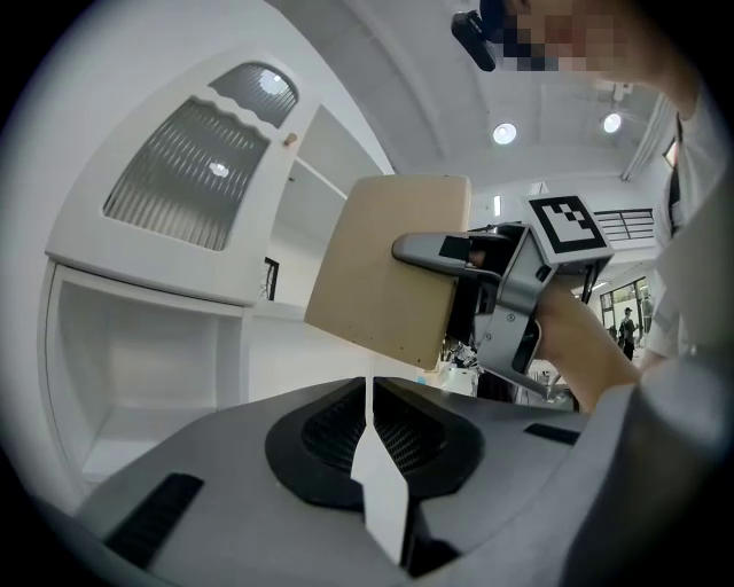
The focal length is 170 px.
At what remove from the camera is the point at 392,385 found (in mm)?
93

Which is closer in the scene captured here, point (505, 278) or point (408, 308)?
point (505, 278)

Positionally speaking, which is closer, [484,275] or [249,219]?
[484,275]

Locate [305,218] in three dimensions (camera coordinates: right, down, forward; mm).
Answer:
(-202, -237, 514)

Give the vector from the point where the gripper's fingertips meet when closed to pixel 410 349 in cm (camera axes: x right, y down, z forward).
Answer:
(3.0, -0.1, 4.2)

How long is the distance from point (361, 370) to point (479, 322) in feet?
2.499

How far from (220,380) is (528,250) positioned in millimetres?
495

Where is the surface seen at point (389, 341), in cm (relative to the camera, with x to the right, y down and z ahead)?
(2.0, 4.7, 16.2)

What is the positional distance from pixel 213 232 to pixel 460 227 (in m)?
0.302

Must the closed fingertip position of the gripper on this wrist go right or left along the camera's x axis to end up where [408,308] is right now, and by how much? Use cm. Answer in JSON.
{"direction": "right", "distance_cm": 3.0}

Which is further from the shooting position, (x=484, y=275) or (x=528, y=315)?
(x=484, y=275)

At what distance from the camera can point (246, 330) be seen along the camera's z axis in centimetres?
21.6

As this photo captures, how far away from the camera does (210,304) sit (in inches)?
7.09

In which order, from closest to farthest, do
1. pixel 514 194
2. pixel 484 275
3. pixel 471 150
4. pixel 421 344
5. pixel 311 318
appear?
pixel 484 275 < pixel 421 344 < pixel 311 318 < pixel 471 150 < pixel 514 194

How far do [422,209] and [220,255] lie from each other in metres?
0.257

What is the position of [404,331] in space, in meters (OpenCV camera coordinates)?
(0.033, 0.037, 0.157)

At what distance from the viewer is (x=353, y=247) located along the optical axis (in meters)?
0.200

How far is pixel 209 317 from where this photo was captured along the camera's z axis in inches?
12.75

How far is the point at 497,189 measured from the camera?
144.59 inches

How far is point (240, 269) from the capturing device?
20.6 cm

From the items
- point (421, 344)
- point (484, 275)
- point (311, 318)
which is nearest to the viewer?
point (484, 275)

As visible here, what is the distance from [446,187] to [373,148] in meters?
1.512

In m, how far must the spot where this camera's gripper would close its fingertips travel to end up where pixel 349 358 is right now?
0.670

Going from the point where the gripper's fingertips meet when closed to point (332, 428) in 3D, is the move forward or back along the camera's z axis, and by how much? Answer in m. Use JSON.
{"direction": "back", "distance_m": 0.039}

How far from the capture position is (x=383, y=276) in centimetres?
17.8

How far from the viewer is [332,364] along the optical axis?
2.124 ft

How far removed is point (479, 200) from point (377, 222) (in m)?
5.639
